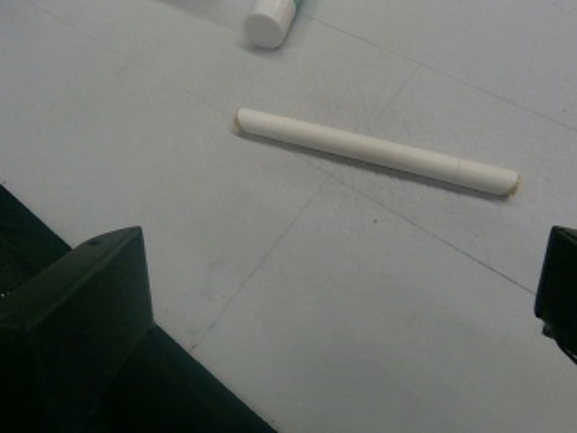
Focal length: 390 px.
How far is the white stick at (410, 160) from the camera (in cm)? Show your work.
Real size ≈ 14.6 cm
Edges: (237, 119), (518, 186)
Size in the image = √((518 - 237)² + (186 - 119)²) = 289 px
Distance from the camera = focal length × real size / size in the image = 390 × 14.6 / 289 = 19.7 cm
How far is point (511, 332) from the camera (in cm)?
16.5
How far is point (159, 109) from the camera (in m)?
0.239
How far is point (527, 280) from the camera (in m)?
0.174
